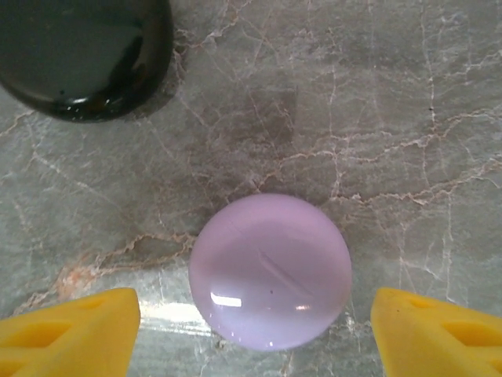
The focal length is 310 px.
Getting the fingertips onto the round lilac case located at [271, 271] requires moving 4 millimeters to the right, 13 millimeters up and 2 millimeters back.
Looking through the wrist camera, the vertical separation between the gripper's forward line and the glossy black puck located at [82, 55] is 69 millimeters up.
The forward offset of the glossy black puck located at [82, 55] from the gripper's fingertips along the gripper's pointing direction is 11 millimeters.
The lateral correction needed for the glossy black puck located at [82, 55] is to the left.
